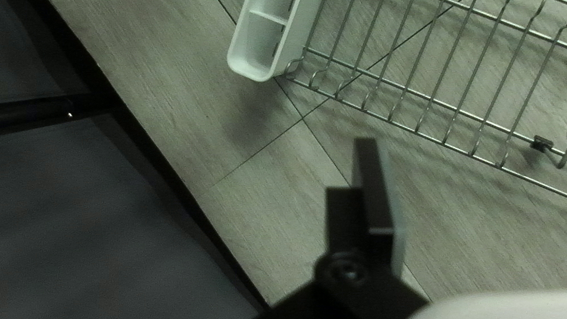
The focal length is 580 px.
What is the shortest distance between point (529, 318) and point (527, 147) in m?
0.51

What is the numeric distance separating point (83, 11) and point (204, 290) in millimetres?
341

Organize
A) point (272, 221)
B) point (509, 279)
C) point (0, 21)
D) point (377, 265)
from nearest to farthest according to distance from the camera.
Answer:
point (377, 265)
point (509, 279)
point (272, 221)
point (0, 21)

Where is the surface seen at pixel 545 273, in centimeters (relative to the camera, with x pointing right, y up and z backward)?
(25.8, -11.2, -55.6)

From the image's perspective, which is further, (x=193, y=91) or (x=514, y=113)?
(x=193, y=91)

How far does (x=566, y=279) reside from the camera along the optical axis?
551 mm

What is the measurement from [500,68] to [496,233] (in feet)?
0.53

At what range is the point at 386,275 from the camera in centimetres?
10.3

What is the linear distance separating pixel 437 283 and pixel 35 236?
1.290ft

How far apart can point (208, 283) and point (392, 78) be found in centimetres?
30.4

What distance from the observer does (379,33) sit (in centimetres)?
56.4

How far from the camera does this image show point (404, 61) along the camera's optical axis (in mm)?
562

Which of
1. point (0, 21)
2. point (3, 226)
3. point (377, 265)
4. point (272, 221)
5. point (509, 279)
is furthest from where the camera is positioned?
point (0, 21)

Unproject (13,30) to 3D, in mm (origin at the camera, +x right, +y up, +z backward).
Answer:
(-326, 156, -725)

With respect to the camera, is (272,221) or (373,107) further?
(272,221)

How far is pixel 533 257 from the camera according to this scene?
557 mm

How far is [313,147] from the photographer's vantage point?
0.61 metres

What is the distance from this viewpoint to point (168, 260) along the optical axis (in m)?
0.64

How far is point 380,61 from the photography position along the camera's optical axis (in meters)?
0.57

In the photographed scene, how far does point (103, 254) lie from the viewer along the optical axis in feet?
1.92

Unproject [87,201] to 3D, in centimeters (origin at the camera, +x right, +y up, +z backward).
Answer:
(-20.6, -4.4, -62.4)

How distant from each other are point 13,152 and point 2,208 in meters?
0.08
